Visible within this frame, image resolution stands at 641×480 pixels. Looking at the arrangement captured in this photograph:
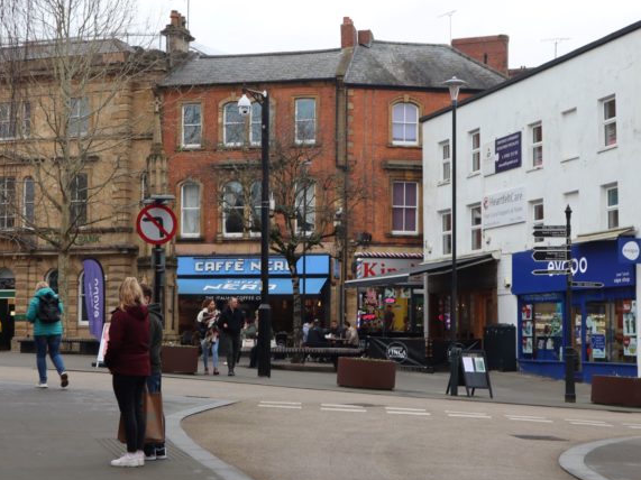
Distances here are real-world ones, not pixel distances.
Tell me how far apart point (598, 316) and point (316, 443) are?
834 inches

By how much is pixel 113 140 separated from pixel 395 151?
38.1 feet

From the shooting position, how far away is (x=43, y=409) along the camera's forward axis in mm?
15860

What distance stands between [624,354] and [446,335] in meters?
10.5

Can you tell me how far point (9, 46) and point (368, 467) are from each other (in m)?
5.90

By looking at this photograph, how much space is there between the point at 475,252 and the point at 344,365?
15.2m

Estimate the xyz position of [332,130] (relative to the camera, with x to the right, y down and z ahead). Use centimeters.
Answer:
(49, -440, 4887)

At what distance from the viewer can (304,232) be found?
4190cm

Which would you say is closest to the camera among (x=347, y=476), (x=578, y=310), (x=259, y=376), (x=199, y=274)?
(x=347, y=476)

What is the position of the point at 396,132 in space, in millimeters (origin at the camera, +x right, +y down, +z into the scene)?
(3094, -4355, 49459)

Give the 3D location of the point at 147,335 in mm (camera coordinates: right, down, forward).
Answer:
(-1557, 864, 10833)

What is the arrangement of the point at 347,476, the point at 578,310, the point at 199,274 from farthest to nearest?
the point at 199,274 → the point at 578,310 → the point at 347,476

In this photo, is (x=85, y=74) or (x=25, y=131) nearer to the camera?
(x=25, y=131)

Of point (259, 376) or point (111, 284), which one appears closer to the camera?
point (259, 376)

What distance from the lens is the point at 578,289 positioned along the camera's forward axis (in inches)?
1359

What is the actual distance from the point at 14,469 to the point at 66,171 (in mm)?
31863

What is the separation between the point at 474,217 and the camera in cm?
4099

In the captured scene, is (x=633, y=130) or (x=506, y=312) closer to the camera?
(x=633, y=130)

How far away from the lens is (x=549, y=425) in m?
19.0

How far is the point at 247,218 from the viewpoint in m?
44.5

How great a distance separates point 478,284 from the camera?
39957mm

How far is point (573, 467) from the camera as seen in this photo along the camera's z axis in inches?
495

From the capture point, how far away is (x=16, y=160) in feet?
148
